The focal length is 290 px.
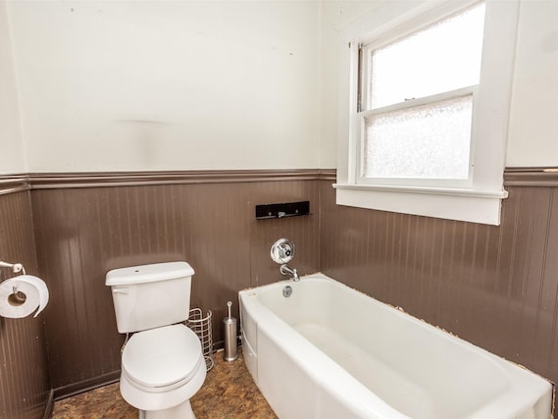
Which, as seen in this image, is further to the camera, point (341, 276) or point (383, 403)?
point (341, 276)

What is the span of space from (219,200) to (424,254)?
4.14 feet

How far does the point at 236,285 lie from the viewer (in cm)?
205

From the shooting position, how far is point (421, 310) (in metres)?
1.62

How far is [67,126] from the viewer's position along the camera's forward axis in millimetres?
1497

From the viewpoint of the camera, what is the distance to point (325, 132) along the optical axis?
2.19m

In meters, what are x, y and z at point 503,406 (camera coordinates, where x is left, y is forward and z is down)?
(-0.80, 1.05, 0.70)

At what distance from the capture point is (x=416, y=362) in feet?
5.17

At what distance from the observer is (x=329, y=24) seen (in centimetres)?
206

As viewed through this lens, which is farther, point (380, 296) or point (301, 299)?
point (301, 299)

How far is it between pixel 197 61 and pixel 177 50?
126mm

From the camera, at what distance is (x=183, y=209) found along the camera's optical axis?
1.82 metres

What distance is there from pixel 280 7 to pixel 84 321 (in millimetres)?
2327

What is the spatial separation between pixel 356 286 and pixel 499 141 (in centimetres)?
120

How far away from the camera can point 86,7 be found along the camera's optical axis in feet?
4.83

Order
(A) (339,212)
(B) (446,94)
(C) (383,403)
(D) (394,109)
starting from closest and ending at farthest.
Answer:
(C) (383,403) < (B) (446,94) < (D) (394,109) < (A) (339,212)

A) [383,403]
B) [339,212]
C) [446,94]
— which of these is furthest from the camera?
[339,212]

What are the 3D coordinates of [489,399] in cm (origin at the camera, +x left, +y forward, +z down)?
(-86, 120, 77)

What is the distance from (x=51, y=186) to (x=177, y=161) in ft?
2.15

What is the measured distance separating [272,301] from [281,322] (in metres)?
0.46

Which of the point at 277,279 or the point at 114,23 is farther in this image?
the point at 277,279

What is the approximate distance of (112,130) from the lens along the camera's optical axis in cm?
159

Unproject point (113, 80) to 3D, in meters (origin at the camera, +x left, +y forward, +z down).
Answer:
(0.90, 1.56, -0.70)
